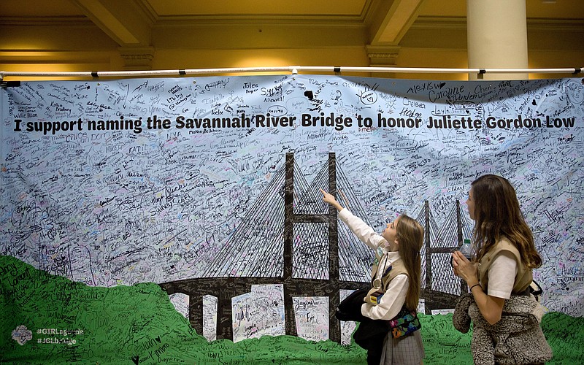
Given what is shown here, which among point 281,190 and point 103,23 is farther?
point 103,23

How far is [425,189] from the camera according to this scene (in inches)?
116

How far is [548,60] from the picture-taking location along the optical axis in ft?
24.9

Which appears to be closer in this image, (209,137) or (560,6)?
(209,137)

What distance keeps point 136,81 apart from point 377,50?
4.93 meters

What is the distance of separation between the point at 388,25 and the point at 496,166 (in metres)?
3.87

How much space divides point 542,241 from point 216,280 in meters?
1.96

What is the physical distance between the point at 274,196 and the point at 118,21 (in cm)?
428

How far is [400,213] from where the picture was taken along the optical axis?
2920 mm

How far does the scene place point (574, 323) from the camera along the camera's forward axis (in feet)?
9.59

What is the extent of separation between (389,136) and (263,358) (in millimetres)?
1494

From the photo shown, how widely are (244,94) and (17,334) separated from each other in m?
1.92

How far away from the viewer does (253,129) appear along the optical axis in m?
2.95

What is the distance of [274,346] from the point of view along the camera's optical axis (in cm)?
282

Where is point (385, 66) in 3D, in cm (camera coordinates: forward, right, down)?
(728, 138, -172)

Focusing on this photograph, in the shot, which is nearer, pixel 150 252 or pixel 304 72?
pixel 150 252

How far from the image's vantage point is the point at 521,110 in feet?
9.90

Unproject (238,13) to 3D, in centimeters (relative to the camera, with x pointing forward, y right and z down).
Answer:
(713, -78, -245)

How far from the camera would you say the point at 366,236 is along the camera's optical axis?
2.65 metres

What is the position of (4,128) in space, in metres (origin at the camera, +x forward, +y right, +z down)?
(2.99, -1.75, -0.33)

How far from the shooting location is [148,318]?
285 cm
